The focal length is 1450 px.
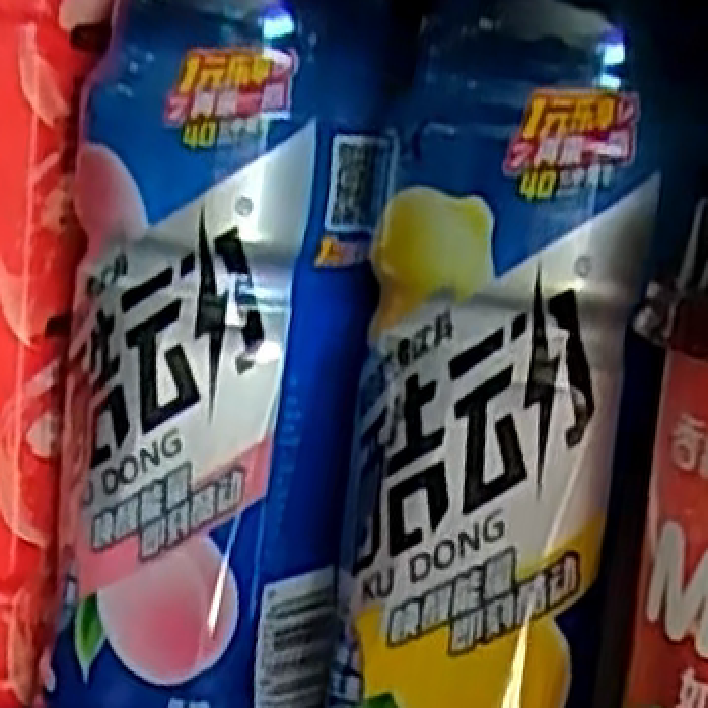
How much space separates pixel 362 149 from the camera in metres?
0.295

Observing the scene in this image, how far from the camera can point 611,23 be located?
264mm

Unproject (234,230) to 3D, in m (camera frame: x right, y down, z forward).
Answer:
(-0.024, -0.024, 0.287)

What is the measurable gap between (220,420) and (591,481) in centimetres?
7.4

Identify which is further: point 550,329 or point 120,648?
point 120,648

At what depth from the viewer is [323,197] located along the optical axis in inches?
11.46

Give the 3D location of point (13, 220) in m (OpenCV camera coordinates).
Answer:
(-0.077, -0.030, 0.327)

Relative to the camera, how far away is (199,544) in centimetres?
30.0

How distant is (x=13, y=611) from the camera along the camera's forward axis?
34.6 centimetres

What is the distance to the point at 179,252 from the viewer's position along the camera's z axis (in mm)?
288

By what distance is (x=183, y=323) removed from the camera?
0.290 m

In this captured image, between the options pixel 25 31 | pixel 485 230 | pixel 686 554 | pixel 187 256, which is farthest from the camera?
pixel 25 31

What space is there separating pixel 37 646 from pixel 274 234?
0.131 meters

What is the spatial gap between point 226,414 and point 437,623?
6.0 centimetres

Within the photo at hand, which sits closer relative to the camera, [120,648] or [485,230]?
[485,230]

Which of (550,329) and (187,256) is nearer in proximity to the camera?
(550,329)

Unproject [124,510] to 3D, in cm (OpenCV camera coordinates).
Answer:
(-4.8, 3.3, 30.1)

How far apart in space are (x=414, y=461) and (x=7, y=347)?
0.114 m

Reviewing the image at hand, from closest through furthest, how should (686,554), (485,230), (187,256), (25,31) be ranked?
(686,554)
(485,230)
(187,256)
(25,31)

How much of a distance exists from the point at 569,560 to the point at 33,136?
153mm

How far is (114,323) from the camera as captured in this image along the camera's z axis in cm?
29.6

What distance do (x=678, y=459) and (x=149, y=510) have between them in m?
0.120

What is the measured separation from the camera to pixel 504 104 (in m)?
0.251
